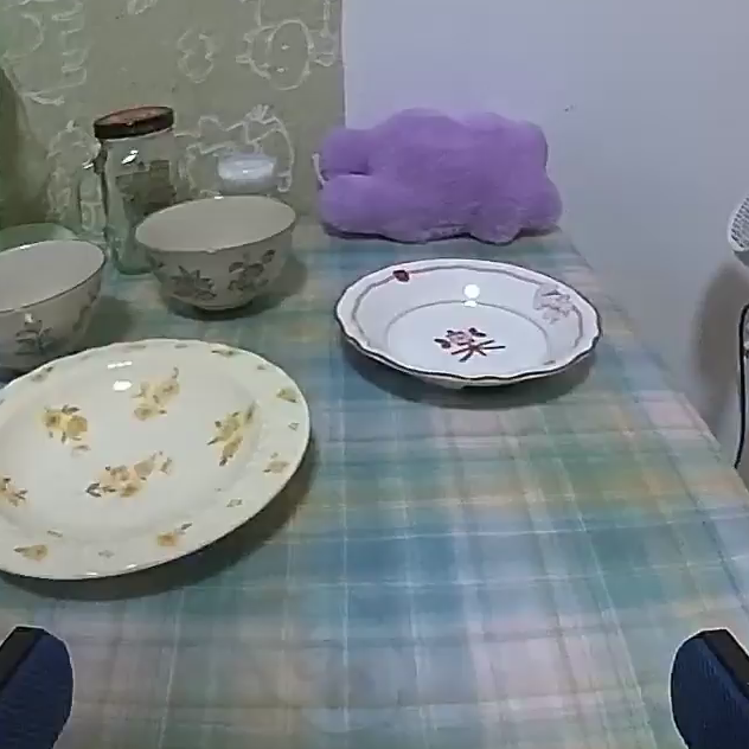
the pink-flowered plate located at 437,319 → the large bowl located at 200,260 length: 0.175 metres.
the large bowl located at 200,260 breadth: 0.100 metres.
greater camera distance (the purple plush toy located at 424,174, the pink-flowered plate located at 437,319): The purple plush toy.
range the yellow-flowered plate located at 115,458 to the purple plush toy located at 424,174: 0.397 metres.
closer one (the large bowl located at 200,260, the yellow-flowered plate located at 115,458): The yellow-flowered plate.
